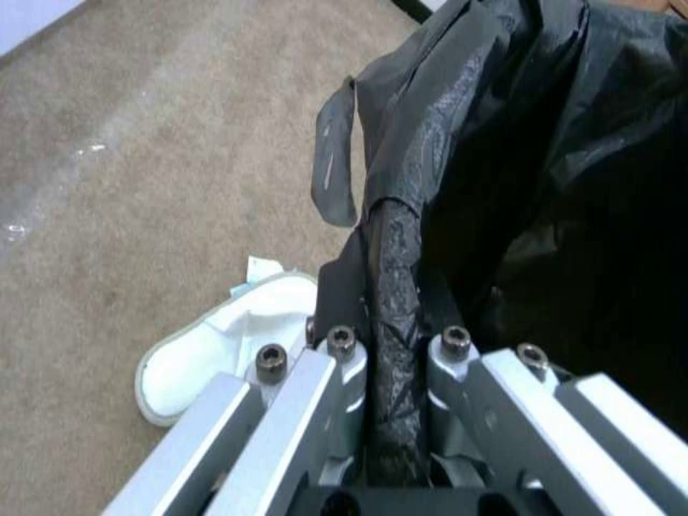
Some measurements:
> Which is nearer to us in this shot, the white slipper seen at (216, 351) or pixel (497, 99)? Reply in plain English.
Pixel (497, 99) sits closer.
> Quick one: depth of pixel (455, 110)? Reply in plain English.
Looks like 11.5 centimeters.
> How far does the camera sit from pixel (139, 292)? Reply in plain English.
It's about 47.0 centimeters away.
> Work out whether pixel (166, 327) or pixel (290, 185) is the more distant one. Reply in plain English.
It's pixel (290, 185).
